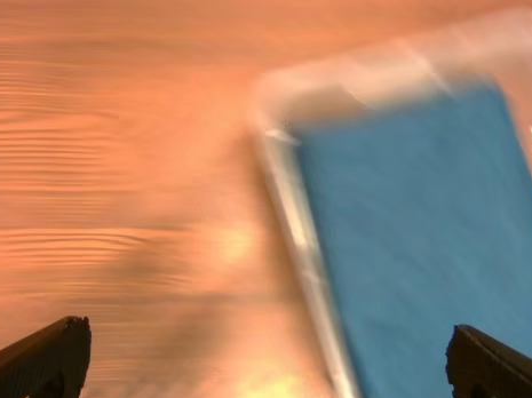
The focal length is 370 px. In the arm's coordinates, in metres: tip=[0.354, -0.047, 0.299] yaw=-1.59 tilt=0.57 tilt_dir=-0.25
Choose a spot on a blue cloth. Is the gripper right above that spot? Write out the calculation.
Blue cloth: pixel (444, 257)
Going straight down, the gripper lands at: (223, 265)
Offset right in the picture: about 0.190 m
Offset up in the picture: about 0.012 m
Picture right, in the arm's axes = (cos(yaw), sin(yaw)) = (cos(-1.59), sin(-1.59)) = (-0.019, -1.000)
Picture up, in the arm's axes = (-sin(yaw), cos(yaw)) = (1.000, -0.019)
Move = offset right * picture right + offset up * picture up = 0.190 * (-0.019, -1.000) + 0.012 * (1.000, -0.019) = (0.008, -0.190) m
Target = tip + move = (0.354, -0.047) + (0.008, -0.190) = (0.362, -0.237) m
Distance to move = sqrt(0.008^2 + (-0.190)^2) = 0.190 m
Lined up (within 0.02 m)? 0.190 >= 0.02, so no
